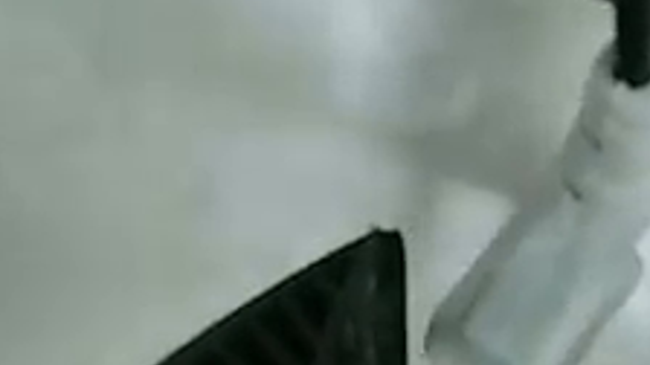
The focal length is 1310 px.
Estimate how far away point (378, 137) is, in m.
0.133
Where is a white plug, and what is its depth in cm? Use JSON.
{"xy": [512, 337], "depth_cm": 12.2}
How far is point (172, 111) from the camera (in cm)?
13.1
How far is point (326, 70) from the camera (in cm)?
12.8
